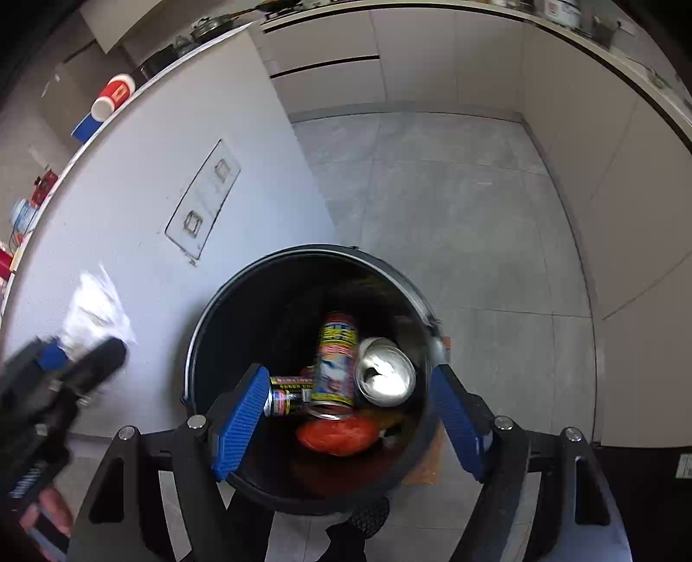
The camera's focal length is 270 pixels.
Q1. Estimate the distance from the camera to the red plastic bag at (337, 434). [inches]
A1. 11.0

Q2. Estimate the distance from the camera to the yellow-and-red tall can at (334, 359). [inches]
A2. 12.0

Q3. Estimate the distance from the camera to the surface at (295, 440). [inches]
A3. 12.1

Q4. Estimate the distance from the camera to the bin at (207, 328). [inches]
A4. 9.7

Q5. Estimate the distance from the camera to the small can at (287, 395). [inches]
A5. 11.9

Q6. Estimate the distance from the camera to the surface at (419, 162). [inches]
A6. 46.5

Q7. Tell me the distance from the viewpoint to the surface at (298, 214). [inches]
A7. 25.5

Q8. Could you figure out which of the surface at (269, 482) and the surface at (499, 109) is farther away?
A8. surface at (499, 109)

